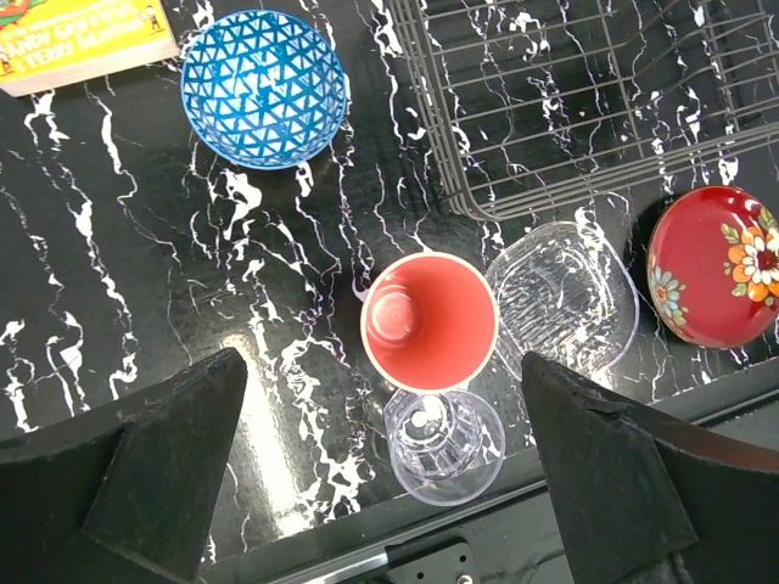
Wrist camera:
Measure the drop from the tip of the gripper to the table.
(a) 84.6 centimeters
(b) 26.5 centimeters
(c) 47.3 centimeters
(b)
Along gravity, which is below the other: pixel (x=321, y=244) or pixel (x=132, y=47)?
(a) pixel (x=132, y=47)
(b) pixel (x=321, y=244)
(b)
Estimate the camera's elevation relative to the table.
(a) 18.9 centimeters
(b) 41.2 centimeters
(b)
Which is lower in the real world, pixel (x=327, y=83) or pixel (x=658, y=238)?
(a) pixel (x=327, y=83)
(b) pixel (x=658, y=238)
(b)
